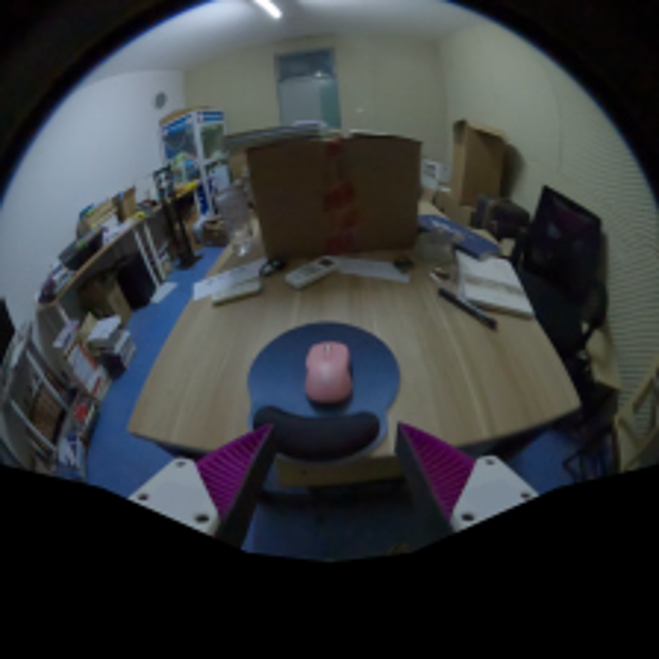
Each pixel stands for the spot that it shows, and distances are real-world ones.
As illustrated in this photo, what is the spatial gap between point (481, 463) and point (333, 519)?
96.6cm

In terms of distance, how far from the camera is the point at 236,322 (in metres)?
0.497

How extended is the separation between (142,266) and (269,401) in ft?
7.566

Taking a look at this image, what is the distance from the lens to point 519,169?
1.378 metres

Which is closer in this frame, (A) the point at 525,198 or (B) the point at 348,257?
(B) the point at 348,257

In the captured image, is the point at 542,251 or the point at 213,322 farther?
the point at 542,251

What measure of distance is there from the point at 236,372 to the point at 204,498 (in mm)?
348

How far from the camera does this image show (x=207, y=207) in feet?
9.198

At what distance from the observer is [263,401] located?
353mm

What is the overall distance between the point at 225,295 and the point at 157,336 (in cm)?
147.6

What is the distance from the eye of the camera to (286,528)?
0.758m

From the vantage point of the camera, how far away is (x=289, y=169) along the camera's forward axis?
1.636ft

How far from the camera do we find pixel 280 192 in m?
0.535

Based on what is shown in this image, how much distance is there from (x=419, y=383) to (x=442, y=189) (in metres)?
2.702

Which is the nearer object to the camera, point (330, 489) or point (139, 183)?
point (330, 489)

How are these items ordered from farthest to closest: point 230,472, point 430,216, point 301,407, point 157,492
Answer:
point 430,216, point 301,407, point 230,472, point 157,492

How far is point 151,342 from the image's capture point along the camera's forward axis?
154.7cm

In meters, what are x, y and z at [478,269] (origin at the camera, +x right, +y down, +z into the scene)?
(0.372, -0.150, 0.559)

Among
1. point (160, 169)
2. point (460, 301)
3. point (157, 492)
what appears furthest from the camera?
point (160, 169)

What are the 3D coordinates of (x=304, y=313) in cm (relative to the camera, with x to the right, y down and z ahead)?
(-4.9, -3.0, 49.9)

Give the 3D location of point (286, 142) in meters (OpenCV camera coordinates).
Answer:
(-0.097, -0.418, 0.460)

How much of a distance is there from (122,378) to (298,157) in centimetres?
174.1

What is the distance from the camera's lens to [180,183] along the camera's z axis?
2.544 m
